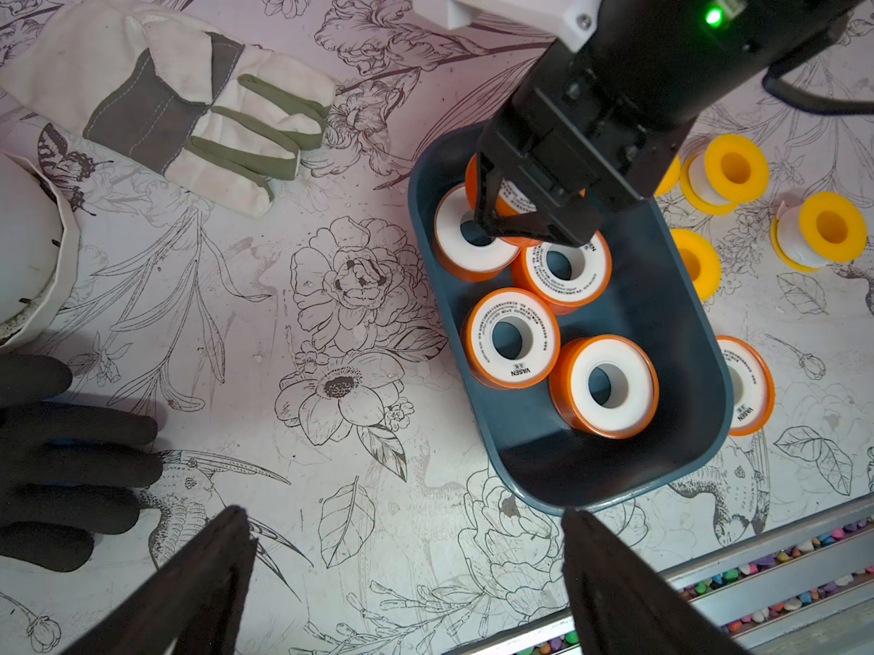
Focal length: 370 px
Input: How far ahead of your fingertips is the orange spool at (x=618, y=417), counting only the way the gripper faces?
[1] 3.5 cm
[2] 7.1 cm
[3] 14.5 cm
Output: 3
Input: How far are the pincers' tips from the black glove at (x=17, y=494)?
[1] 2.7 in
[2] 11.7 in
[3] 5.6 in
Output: 2
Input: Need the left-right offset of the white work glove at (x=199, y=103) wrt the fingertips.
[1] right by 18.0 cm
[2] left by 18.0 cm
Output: 2
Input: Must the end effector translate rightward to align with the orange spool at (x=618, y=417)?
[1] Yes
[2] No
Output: 1
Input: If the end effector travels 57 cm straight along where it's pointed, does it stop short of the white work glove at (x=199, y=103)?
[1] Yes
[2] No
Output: 2
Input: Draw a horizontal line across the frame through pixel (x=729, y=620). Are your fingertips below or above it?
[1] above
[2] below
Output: 1
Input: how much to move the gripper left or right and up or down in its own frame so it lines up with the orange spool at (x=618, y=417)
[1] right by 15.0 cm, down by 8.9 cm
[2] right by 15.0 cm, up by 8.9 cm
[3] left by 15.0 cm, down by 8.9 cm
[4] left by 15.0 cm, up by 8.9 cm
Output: 1
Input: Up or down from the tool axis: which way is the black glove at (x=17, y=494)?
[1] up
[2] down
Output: 2
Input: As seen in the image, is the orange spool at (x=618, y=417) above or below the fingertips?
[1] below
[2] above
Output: 2
